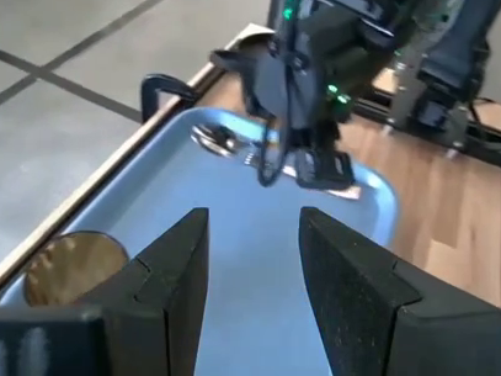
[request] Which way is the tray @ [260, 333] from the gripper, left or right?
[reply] right
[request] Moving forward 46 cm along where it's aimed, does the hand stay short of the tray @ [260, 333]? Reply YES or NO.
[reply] NO
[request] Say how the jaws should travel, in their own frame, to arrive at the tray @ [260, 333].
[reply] right 2.9 cm, down 27.1 cm, forward 24.4 cm
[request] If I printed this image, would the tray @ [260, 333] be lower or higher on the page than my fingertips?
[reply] lower
